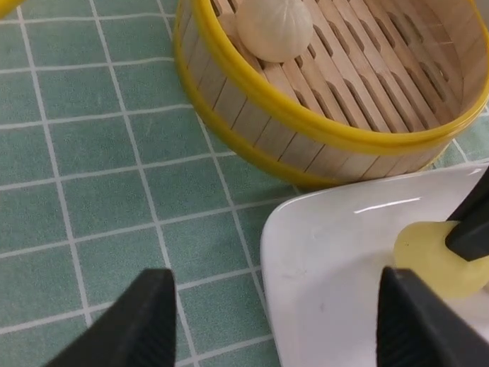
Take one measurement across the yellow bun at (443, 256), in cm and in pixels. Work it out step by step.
True size ~ 5.7 cm
Edge pixels: (403, 229), (485, 284)
Size in the image = sqrt((485 - 403)**2 + (284 - 229)**2) = 99 px
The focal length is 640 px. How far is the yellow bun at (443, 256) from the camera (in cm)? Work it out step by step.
Depth = focal length * true size / size in the image = 640 * 5.7 / 99 = 36.8 cm
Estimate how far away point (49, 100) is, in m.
0.40
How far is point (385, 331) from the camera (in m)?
0.12
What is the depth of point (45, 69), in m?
0.41
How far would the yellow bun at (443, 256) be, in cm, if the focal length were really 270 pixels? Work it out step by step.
Depth = focal length * true size / size in the image = 270 * 5.7 / 99 = 15.5 cm
